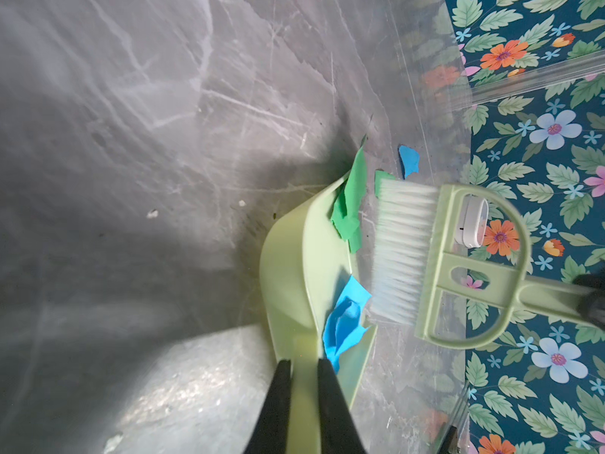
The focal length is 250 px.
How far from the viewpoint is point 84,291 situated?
0.08m

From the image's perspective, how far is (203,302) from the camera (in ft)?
0.36

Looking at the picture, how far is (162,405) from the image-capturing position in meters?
0.10

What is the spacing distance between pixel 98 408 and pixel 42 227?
0.185ft

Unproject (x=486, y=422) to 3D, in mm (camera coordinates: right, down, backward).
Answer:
(469, 464, -628)

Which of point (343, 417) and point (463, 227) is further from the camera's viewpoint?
point (463, 227)

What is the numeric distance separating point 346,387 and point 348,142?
6.36 inches

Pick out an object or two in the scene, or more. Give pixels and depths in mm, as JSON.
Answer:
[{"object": "pale green brush", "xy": [441, 259], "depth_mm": 160}]

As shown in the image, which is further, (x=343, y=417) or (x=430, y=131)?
(x=430, y=131)

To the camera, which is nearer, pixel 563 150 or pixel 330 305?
pixel 330 305

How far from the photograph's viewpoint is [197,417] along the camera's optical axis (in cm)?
10.7

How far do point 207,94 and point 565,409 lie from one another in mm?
873

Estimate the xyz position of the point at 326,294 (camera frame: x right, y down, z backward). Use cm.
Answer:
(1.6, 4.2, -16.5)

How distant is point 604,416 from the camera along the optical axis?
1.672ft

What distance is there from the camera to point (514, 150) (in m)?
0.65

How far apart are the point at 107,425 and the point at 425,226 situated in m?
0.17

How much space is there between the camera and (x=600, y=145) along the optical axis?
55.3cm

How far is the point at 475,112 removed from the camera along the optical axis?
71.5 centimetres
